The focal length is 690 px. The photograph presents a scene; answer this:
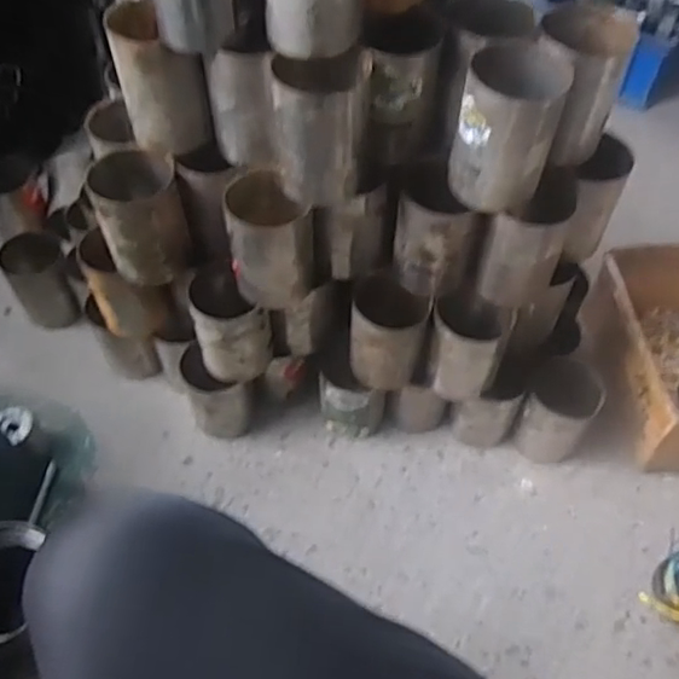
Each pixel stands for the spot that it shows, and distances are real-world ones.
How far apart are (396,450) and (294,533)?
181 mm

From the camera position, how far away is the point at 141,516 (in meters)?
0.412

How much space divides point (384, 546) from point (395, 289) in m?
0.346

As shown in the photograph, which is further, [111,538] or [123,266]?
[123,266]

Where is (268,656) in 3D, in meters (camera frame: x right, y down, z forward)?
(-0.040, 0.178, 0.388)

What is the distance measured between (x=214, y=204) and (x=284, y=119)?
0.149 meters

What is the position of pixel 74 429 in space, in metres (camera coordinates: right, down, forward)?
(-0.371, 0.126, 0.969)

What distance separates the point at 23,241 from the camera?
992 millimetres

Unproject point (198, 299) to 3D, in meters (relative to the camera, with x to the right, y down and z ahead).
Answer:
(-0.161, -0.046, 0.789)

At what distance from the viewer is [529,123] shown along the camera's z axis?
622 millimetres

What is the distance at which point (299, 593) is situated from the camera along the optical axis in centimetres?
41.4

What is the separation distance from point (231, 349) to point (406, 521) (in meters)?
0.330

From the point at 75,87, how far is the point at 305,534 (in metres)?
0.972

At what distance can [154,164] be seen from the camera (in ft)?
2.500

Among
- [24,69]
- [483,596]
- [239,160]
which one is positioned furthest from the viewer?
[24,69]

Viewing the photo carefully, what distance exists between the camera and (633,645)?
0.823 metres

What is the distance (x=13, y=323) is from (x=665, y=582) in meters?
0.990

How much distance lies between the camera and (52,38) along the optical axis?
127.5 cm

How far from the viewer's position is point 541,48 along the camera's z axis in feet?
2.078

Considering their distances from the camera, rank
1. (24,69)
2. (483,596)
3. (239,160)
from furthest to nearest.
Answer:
1. (24,69)
2. (483,596)
3. (239,160)

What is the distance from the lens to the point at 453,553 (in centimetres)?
88.3

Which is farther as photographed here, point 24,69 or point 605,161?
point 24,69

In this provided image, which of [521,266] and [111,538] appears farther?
[521,266]
